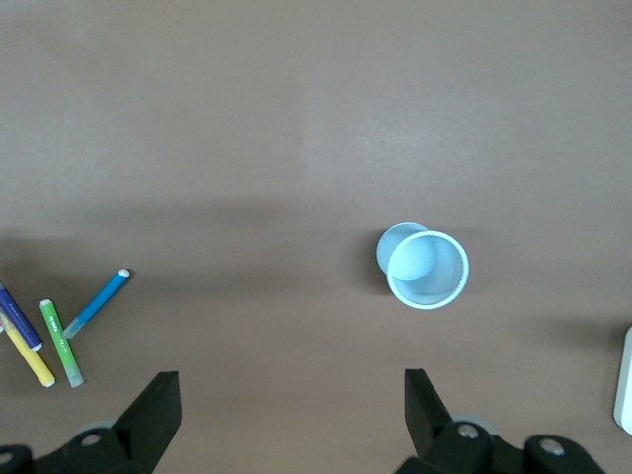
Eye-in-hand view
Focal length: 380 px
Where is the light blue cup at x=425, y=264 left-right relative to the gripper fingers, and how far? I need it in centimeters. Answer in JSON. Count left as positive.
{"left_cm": -15.8}
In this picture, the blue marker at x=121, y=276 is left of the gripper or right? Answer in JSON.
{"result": "left"}
